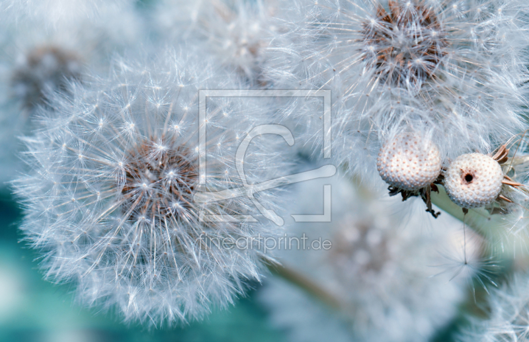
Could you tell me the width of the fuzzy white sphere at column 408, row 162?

~1.0 cm

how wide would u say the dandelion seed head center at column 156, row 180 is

~1.4 cm

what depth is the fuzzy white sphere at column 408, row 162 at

~7.9 cm

